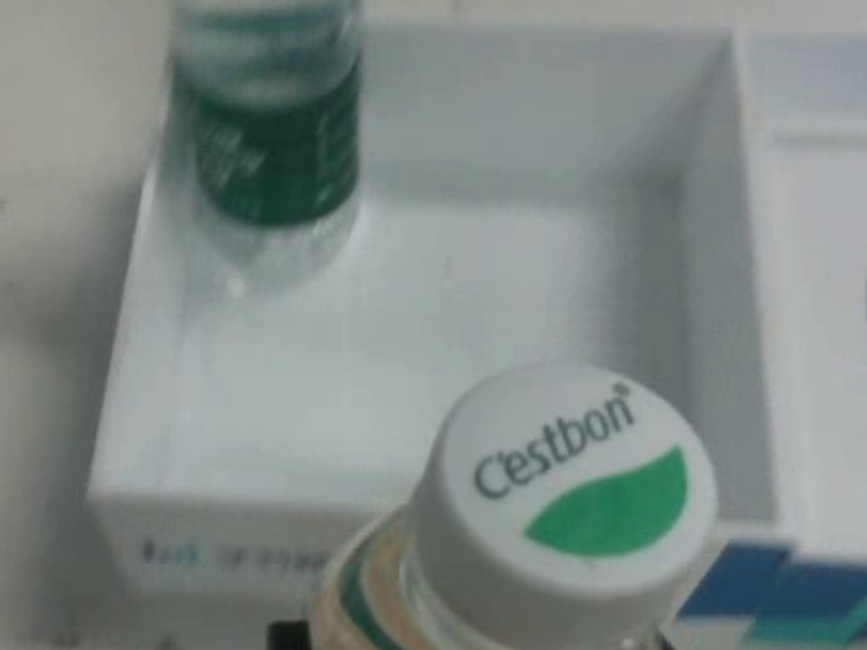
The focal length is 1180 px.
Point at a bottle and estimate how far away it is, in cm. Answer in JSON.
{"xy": [267, 69], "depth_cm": 36.7}
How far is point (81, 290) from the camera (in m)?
0.468
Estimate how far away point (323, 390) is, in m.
0.438
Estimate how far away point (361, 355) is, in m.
0.444
